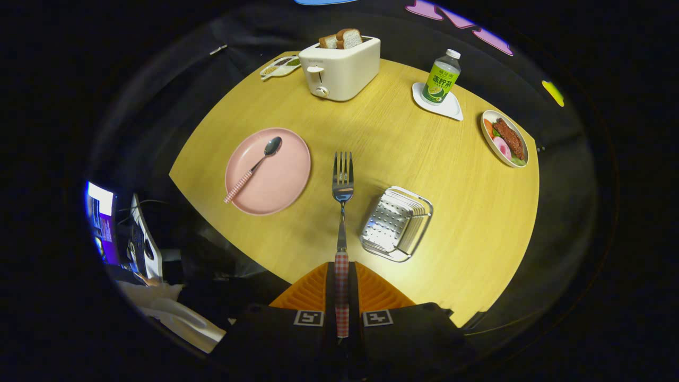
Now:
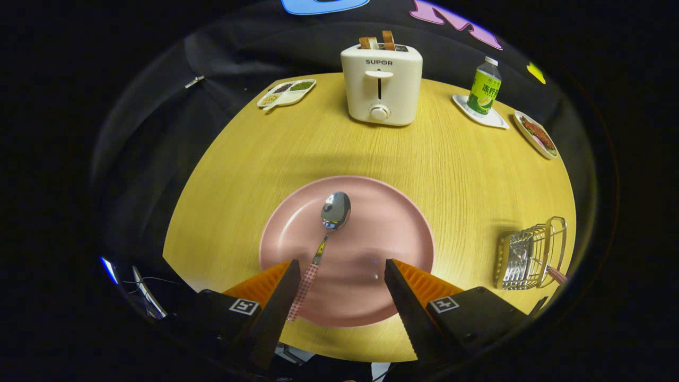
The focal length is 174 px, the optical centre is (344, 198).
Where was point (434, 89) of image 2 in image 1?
[405, 75]
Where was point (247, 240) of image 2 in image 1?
[225, 161]
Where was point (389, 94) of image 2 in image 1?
[326, 81]
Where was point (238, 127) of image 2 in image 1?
[242, 88]
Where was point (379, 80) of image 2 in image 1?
[320, 70]
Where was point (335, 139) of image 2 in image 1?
[294, 105]
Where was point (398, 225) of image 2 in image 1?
[299, 162]
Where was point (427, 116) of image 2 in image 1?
[372, 95]
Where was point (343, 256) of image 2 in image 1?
[265, 174]
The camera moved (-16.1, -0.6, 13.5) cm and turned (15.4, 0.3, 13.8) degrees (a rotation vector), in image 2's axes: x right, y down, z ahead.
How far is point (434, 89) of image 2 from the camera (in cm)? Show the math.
In image 1: (405, 75)
Lens distortion: too large to triangulate
Depth ~ 35.2 cm
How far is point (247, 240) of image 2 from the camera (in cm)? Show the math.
In image 1: (225, 161)
Lens distortion: too large to triangulate
Depth ~ 21.9 cm
